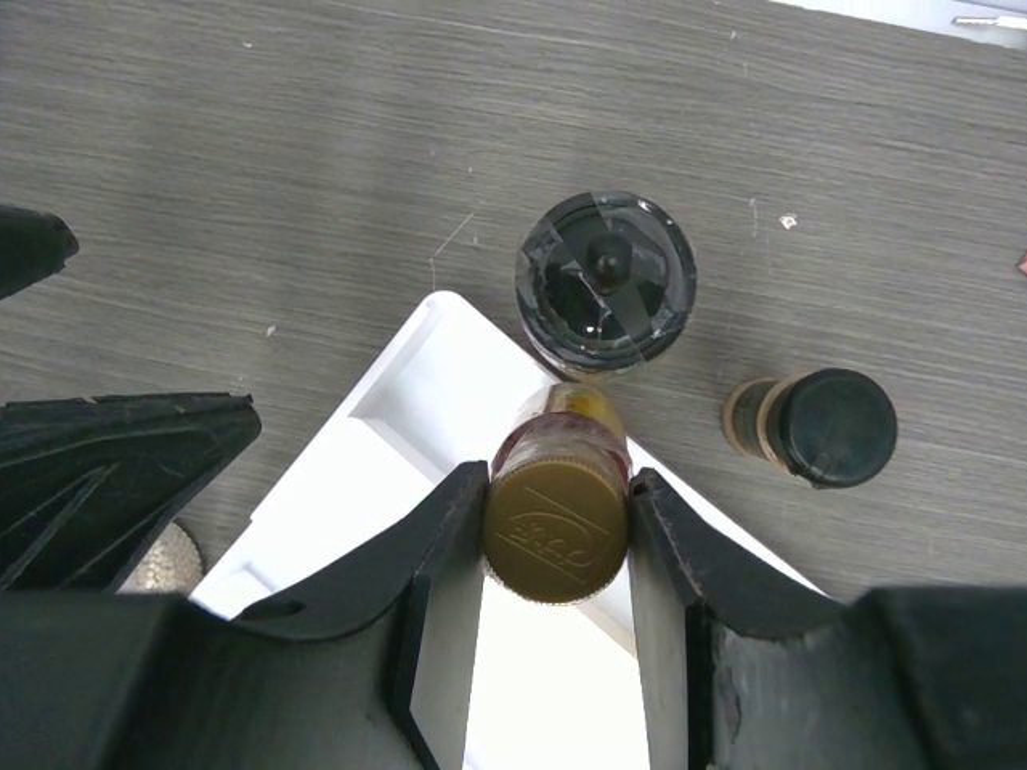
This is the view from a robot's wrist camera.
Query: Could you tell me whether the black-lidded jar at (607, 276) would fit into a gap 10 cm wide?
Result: yes
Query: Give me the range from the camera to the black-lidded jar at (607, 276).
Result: 23.1 cm
